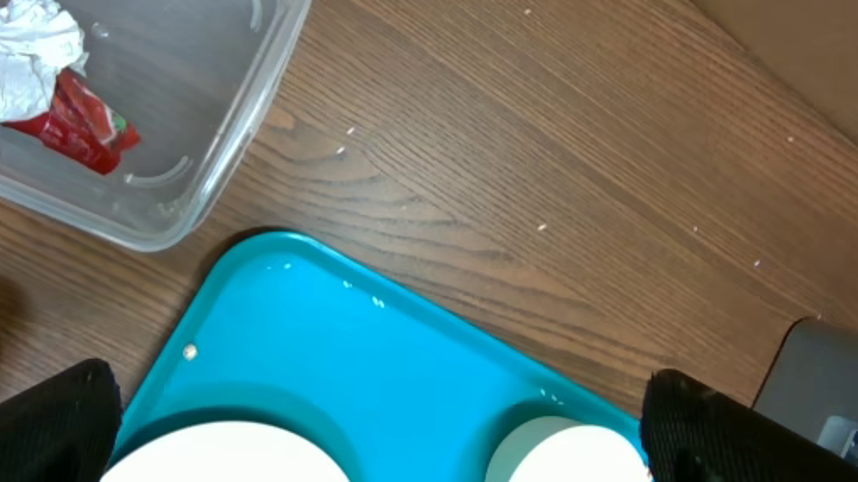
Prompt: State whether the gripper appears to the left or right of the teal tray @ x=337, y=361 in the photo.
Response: Right.

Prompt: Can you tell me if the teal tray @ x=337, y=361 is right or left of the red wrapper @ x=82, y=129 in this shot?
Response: Right.

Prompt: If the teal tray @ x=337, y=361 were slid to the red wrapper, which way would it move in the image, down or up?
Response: Up.

